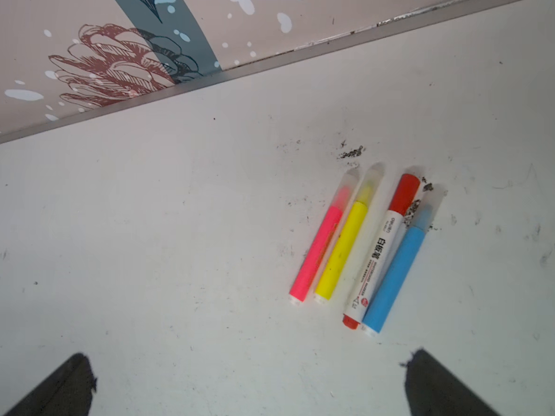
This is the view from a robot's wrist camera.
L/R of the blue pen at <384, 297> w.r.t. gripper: Right.
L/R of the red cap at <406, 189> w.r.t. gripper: Right.
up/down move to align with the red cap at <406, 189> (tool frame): Down by 0.05 m.
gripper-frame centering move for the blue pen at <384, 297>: Right by 0.12 m, down by 0.12 m.
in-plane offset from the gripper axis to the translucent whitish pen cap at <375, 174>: Right by 0.13 m, down by 0.05 m.
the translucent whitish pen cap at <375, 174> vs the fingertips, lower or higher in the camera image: Higher.
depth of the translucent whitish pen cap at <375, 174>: 0.33 m.
